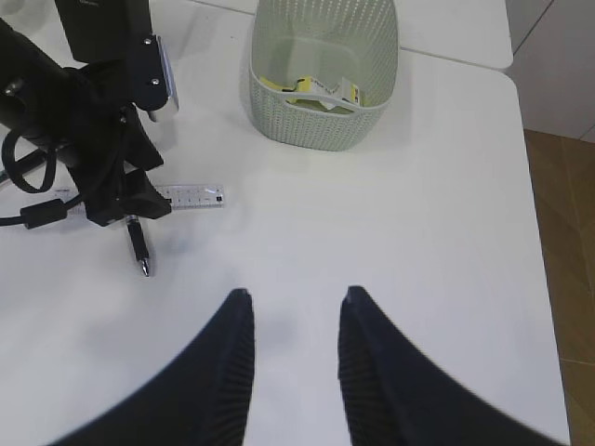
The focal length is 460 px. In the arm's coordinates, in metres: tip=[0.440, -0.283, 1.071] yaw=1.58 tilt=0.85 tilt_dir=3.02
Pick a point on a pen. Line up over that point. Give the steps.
Pen: at (135, 231)
Going straight down, the gripper lands at: (239, 375)
Error right in the image: about -0.101 m
Error up in the image: about 0.127 m
Image right, in the arm's axes = (cos(yaw), sin(yaw)) = (cos(1.58), sin(1.58)) = (-0.009, 1.000)
Image up, in the arm's axes = (-sin(yaw), cos(yaw)) = (-1.000, -0.009)
Move = error right * image right + error up * image up = -0.101 * (-0.009, 1.000) + 0.127 * (-1.000, -0.009) = (-0.126, -0.102) m
Target = tip + move = (0.440, -0.283) + (-0.126, -0.102) = (0.314, -0.385) m
Length of the move = sqrt((-0.126)^2 + (-0.102)^2) = 0.162 m
Lined up before the move (within 0.02 m)? 0.162 >= 0.02, so no
